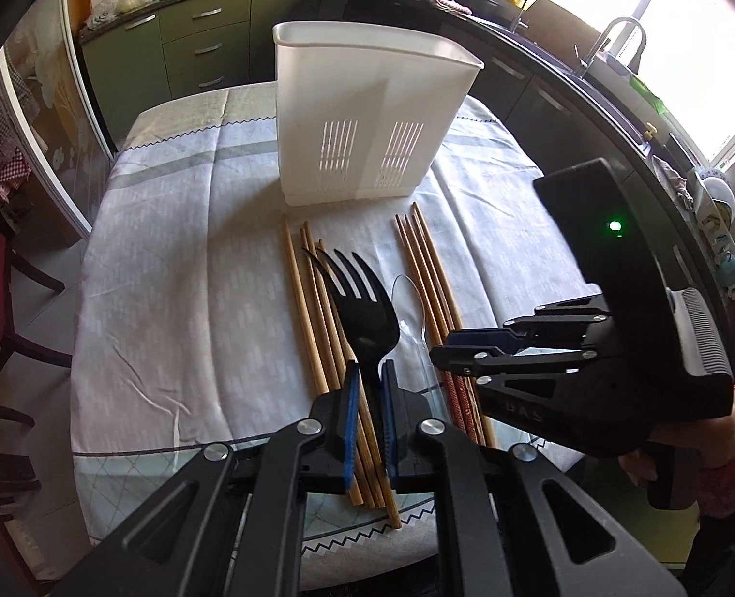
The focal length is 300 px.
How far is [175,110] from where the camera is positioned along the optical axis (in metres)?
0.297

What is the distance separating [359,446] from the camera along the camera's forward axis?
0.620ft

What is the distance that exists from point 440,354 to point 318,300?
0.100m

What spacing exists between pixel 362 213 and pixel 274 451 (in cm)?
23.7

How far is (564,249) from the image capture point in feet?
1.050

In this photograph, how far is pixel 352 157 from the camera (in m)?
0.220

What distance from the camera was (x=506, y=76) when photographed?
0.668 m

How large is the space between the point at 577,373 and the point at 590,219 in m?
0.064

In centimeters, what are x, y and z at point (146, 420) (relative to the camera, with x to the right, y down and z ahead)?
(-16.6, 9.2, 16.4)

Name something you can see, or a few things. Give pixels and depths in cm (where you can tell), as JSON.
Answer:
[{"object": "black plastic fork", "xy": [366, 309], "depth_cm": 12.8}, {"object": "white slotted utensil holder", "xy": [366, 126], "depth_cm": 19.2}, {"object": "clear plastic spoon", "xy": [412, 309]}]

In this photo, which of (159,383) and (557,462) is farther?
(557,462)

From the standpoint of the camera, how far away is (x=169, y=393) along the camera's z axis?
177 millimetres

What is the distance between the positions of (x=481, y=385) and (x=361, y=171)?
0.194 metres

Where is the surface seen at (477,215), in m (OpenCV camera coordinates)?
(0.121, -0.091, 0.303)

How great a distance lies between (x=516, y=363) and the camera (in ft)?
0.427

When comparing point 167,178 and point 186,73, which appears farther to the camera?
point 186,73

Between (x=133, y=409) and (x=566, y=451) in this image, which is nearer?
(x=133, y=409)

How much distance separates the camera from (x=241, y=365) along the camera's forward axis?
0.199 m
